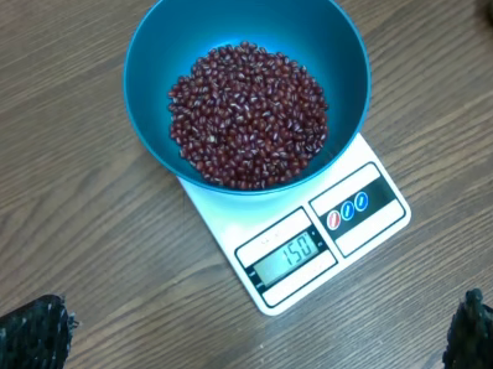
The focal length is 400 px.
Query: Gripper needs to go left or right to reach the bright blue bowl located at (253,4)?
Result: left
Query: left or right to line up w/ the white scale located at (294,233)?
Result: right
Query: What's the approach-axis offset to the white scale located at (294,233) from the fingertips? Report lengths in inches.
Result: 8.0
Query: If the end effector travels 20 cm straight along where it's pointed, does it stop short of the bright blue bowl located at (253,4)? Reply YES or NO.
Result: YES.
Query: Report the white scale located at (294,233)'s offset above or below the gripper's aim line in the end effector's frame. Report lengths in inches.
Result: down: 4.5
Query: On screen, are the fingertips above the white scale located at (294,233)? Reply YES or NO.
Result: NO.
